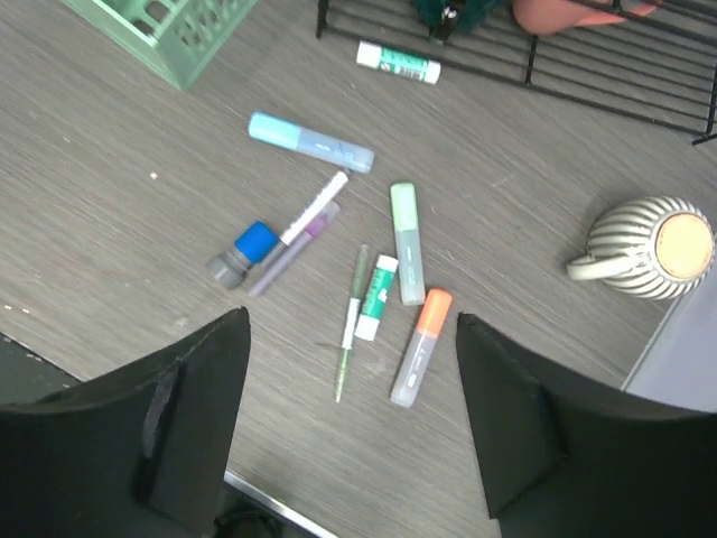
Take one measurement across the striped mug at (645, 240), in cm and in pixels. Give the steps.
Actual size ≈ 9.4 cm
Opposite edges: (631, 295), (658, 196)
Apparent size = √((658 - 631)² + (295 - 196)²) = 103 px
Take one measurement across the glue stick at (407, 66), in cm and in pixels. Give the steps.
Actual size ≈ 8.2 cm
Opposite edges: (356, 51), (439, 75)
Apparent size = √((439 - 356)² + (75 - 51)²) = 86 px
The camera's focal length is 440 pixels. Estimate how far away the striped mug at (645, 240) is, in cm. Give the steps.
Distance from the camera = focal length × actual size / apparent size = 440 × 9.4 / 103 = 40.2 cm
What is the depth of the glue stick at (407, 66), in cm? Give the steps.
Distance from the camera = focal length × actual size / apparent size = 440 × 8.2 / 86 = 42.0 cm
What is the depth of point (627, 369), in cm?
47.0
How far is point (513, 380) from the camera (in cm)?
8.8
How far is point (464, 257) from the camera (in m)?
0.443
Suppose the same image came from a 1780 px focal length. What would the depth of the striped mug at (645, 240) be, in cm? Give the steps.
Distance from the camera = focal length × actual size / apparent size = 1780 × 9.4 / 103 = 162.4 cm
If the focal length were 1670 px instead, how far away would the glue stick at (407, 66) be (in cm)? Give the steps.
Distance from the camera = focal length × actual size / apparent size = 1670 × 8.2 / 86 = 159.2 cm
